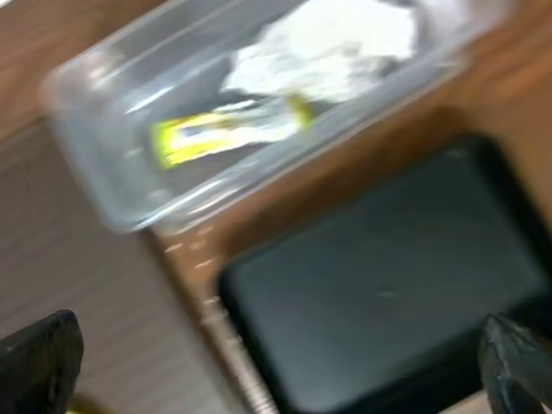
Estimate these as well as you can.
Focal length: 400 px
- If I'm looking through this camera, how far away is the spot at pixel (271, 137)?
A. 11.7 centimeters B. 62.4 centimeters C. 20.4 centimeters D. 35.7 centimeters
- D
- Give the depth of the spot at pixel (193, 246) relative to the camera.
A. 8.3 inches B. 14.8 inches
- B
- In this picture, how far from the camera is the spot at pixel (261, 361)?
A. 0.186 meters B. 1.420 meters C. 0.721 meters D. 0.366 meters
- D
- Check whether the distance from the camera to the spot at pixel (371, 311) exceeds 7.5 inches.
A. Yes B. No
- A
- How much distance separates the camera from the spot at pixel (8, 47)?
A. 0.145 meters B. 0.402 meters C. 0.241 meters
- B
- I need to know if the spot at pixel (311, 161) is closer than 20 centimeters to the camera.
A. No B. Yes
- A
